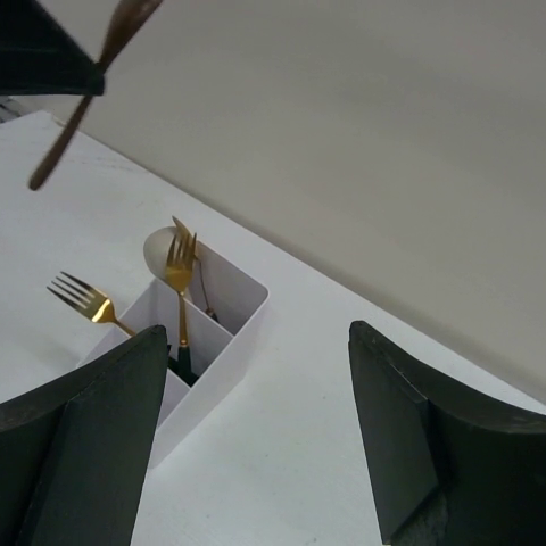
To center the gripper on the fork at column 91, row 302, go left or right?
left

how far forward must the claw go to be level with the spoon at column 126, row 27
206 millimetres

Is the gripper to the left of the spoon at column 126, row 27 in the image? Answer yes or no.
no

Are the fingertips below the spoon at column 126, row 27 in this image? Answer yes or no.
yes

